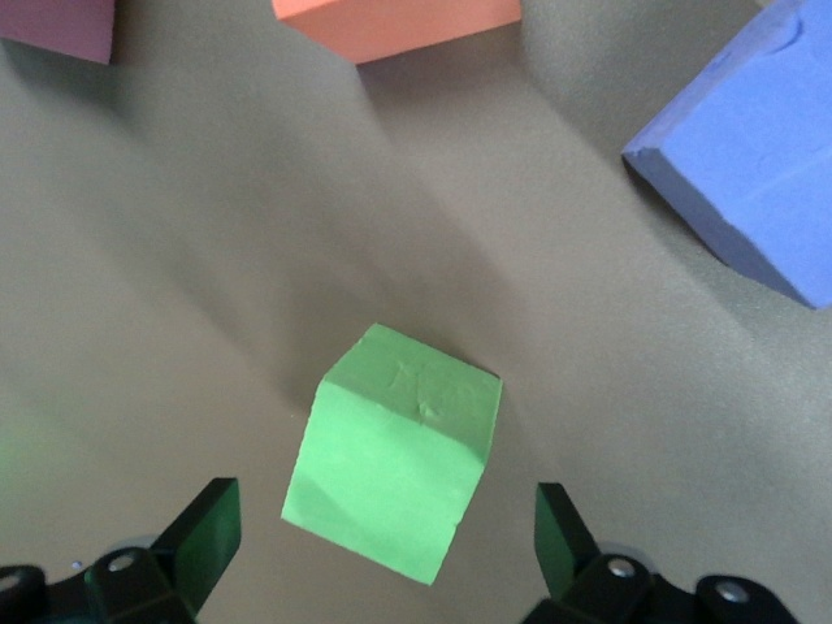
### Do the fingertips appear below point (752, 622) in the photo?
No.

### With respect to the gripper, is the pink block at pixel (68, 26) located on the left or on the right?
Left.

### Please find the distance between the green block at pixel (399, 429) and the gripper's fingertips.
1.1 inches.

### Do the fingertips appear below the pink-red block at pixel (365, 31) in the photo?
Yes.

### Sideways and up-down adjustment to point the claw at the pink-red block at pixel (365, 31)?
0.3 inches to the left, 5.9 inches up.

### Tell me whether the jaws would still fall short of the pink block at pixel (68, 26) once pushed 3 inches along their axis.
No.

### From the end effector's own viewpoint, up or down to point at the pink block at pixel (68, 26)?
Up.

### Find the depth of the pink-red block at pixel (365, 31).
6.1 inches.

